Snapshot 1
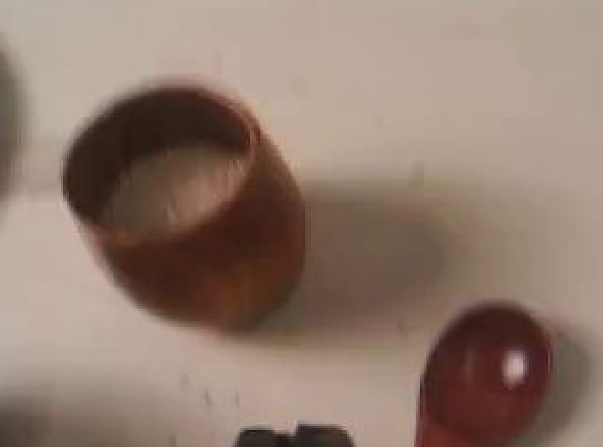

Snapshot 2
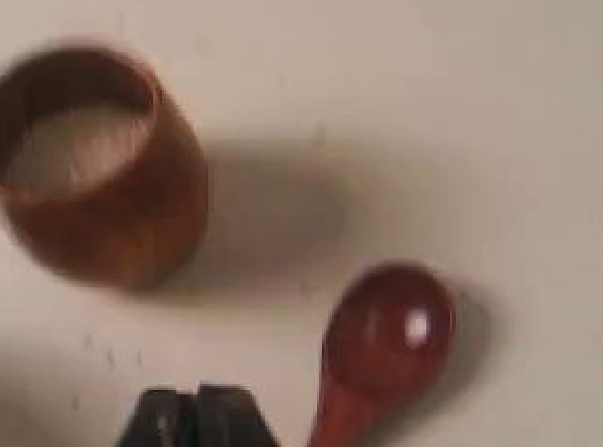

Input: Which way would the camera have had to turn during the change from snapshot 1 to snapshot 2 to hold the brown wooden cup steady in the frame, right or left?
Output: left
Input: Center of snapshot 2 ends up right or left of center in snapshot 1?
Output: right
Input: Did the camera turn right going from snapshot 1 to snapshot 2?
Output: yes
